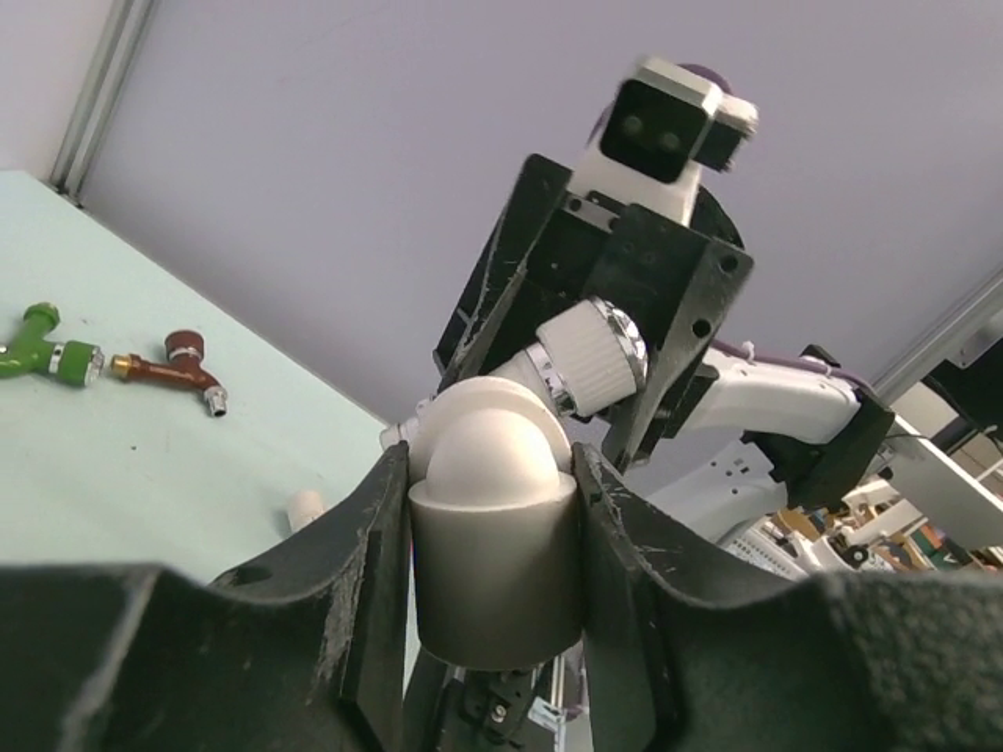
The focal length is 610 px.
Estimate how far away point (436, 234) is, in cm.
79.0
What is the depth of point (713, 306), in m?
0.25
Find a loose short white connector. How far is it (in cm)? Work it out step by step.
Location: (306, 505)
Edges: (287, 516), (324, 503)
Size in pixels = √((324 − 287)² + (516 − 503)²) = 39 px
True size ≈ 3.6 cm
Distance from the camera = focal length × true size / size in pixels = 610 × 3.6 / 39 = 56.3 cm
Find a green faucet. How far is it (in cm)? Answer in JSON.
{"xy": [39, 353], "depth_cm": 53.2}
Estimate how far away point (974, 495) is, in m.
1.01
